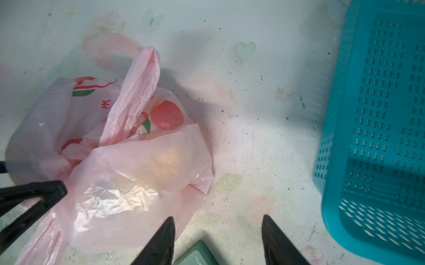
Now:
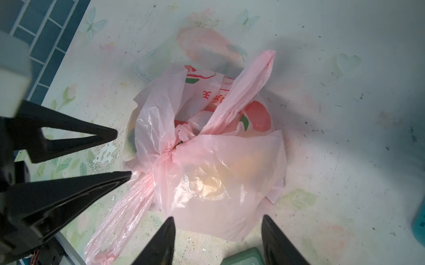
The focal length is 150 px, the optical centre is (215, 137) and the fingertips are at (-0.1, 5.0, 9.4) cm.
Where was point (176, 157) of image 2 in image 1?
[70, 180]
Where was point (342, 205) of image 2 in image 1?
[263, 177]
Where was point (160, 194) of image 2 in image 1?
[60, 224]
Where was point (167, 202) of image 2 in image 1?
[67, 231]
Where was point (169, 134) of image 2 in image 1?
[53, 157]
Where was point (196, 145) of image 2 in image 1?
[88, 161]
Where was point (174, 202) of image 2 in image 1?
[74, 228]
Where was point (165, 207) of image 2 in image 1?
[68, 236]
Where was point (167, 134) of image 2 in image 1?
[50, 158]
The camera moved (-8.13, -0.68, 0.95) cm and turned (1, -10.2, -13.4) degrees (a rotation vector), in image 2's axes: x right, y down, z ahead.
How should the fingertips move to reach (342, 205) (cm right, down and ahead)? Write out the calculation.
In image 1: (263, 177)
Lens distortion: small
With the camera's turn undone = (263, 177) rotated by (-1, 10.2, 13.4) degrees = (283, 197)
Parallax in x = 283 - 342 = -59 px
Pixels from centre = 283 - 215 = 68 px
Depth = (focal length * move right - pixels from centre * move ahead) / parallax = (150 * (-8.13) - 68 * 0.95) / (-59) = (-1219.5 - 64.6) / (-59) = -1284.1 / (-59) = 21.8 cm
Right of the camera ≈ 18.5 cm
Down from the camera ≈ 9.2 cm
Offset = (right, down, depth) - fingertips = (18.5, 9.2, 21.8) - (-0.1, 5.0, 9.4) = (18.6, 4.2, 12.4) cm
Would the fingertips close on that exact spot? no
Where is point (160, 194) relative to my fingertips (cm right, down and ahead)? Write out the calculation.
In image 1: (60, 224)
Lens distortion: small
With the camera's turn undone = (60, 224) rotated by (-1, 10.2, 13.4) degrees = (93, 184)
Parallax in x = 93 - 160 = -67 px
Pixels from centre = 93 - 215 = -122 px
Depth = (focal length * move right - pixels from centre * move ahead) / parallax = (150 * (-8.13) - (-122) * 0.95) / (-67) = (-1219.5 - (-115.9)) / (-67) = -1103.6 / (-67) = 16.5 cm
Right of the camera ≈ -6.1 cm
Down from the camera ≈ 5.8 cm
Offset = (right, down, depth) - fingertips = (-6.1, 5.8, 16.5) - (-0.1, 5.0, 9.4) = (-6.0, 0.8, 7.1) cm
Would the fingertips close on that exact spot? no
